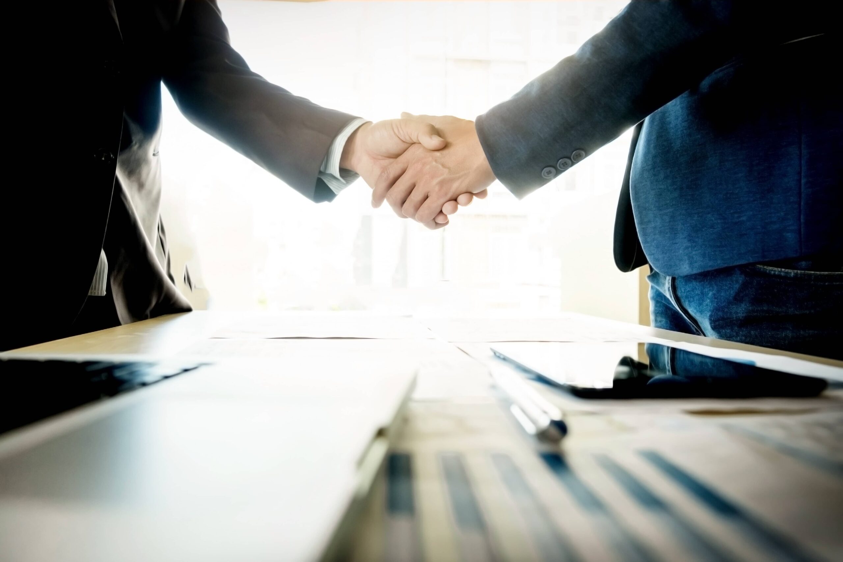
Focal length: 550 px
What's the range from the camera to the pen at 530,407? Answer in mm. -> 233
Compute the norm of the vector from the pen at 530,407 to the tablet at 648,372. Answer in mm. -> 107
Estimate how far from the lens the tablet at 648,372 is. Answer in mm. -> 305
